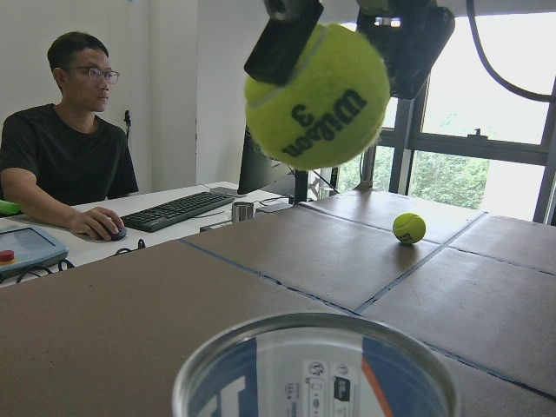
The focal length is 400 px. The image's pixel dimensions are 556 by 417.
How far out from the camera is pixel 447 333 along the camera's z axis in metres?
0.533

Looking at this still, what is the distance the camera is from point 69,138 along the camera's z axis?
1.389 meters

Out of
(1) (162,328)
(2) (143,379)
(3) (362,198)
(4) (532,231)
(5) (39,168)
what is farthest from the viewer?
(5) (39,168)

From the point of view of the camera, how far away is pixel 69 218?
1096mm

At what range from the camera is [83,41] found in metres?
1.277

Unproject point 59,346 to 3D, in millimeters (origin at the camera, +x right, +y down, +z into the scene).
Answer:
(-247, 153, 455)

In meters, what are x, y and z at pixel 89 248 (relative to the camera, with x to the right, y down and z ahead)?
(-0.460, 0.093, 0.986)

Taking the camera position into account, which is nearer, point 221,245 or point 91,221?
point 221,245

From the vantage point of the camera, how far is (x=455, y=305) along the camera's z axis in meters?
0.610

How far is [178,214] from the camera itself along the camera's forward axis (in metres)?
1.250

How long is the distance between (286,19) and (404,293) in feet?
1.691

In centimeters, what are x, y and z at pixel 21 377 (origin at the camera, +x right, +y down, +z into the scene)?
(-25.8, 16.7, 40.3)

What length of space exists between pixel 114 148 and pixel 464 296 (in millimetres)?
1308

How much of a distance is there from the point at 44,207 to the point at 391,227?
3.077ft

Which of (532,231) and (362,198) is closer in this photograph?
(532,231)

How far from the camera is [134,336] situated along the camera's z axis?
0.482 meters

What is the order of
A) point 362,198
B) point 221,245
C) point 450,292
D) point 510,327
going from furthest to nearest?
point 362,198, point 221,245, point 450,292, point 510,327

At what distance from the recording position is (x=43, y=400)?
0.376 m

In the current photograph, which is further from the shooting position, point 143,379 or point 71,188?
point 71,188

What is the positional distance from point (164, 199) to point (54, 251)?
2.014ft

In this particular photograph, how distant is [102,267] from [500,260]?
29.51 inches

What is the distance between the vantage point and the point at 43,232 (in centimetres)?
99.5

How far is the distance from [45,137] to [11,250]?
62.6cm
